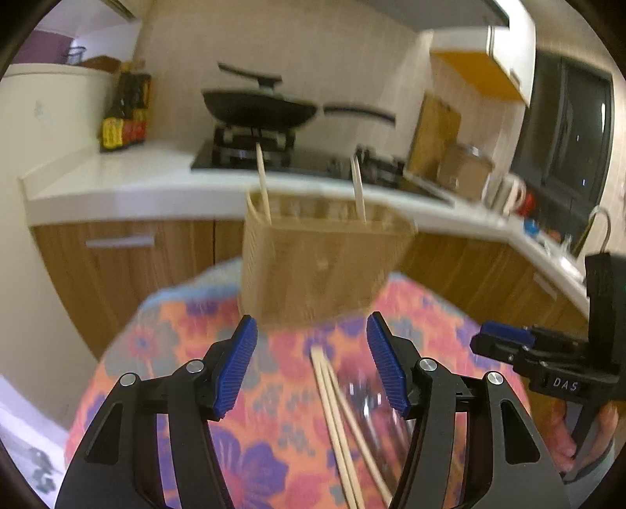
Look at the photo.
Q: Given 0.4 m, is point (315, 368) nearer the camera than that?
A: yes
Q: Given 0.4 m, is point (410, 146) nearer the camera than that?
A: no
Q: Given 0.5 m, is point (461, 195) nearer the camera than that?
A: no
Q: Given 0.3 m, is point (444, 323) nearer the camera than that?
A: no
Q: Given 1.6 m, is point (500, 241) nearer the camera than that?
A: yes
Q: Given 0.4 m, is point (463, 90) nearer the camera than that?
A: no
